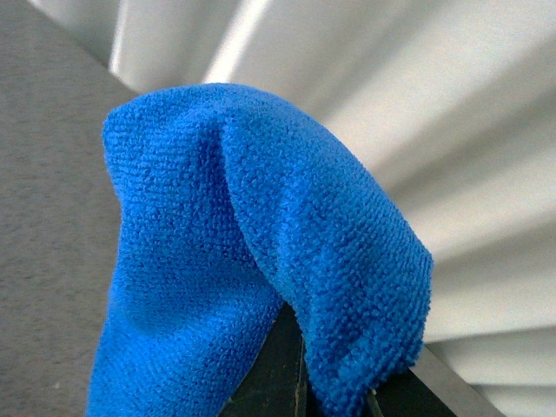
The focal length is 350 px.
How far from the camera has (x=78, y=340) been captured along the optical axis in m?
0.363

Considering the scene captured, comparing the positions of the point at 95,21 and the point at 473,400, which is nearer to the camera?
the point at 95,21

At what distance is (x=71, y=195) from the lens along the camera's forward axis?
1.392 ft

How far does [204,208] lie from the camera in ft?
0.291

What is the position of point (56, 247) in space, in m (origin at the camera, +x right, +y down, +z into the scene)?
(-0.253, 0.039, 0.391)

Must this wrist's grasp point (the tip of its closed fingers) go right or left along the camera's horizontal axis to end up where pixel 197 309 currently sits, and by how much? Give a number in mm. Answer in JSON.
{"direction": "left", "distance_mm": 32}

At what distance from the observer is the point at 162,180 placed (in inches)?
3.42

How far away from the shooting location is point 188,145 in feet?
0.277

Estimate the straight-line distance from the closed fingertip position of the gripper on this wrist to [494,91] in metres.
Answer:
0.293

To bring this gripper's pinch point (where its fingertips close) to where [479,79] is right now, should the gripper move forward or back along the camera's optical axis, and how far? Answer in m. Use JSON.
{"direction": "forward", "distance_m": 0.195}

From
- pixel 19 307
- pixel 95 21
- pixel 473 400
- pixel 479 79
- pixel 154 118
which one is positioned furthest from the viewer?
pixel 473 400

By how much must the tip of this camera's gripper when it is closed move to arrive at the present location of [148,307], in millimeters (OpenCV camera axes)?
(-48, 6, 5)

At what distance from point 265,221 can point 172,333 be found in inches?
2.14

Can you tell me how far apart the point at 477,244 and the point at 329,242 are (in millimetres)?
405

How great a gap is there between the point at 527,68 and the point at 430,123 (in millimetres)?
89

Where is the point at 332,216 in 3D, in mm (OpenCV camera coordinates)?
(11, 1, 71)

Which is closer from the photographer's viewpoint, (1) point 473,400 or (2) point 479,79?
(2) point 479,79

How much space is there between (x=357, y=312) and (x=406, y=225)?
0.027m

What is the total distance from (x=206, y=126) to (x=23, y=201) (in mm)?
415

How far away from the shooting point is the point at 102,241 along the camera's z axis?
418mm

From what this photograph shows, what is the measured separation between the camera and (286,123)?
84 millimetres

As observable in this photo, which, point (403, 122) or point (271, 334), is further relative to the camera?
point (403, 122)

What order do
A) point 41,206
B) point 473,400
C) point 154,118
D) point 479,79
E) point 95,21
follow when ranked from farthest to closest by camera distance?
point 473,400 > point 95,21 > point 41,206 > point 479,79 > point 154,118

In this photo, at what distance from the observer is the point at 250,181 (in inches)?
3.02

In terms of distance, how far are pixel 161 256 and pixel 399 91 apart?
1.068 ft

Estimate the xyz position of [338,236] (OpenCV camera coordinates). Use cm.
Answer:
(1.2, 0.5, 7.0)

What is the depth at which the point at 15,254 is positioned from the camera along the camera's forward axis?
1.206 feet
